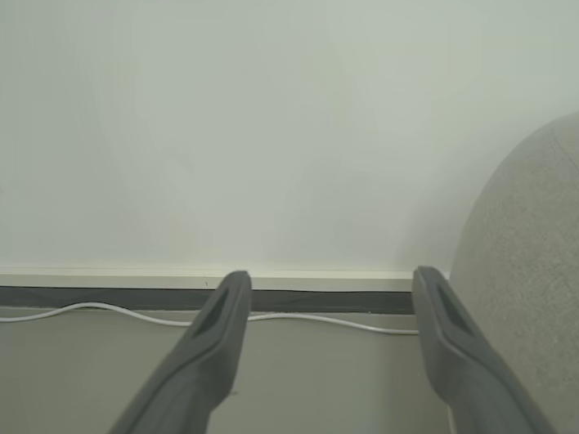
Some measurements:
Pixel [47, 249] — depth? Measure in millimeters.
600 millimetres
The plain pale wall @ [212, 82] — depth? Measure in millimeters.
422 millimetres
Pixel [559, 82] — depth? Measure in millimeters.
365 millimetres
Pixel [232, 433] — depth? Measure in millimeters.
437 millimetres
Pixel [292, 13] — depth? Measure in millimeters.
373 millimetres
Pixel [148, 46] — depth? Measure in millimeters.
412 millimetres
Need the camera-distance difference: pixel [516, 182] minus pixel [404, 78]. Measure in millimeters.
-151 millimetres
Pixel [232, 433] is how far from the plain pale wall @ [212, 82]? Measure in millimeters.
375 millimetres
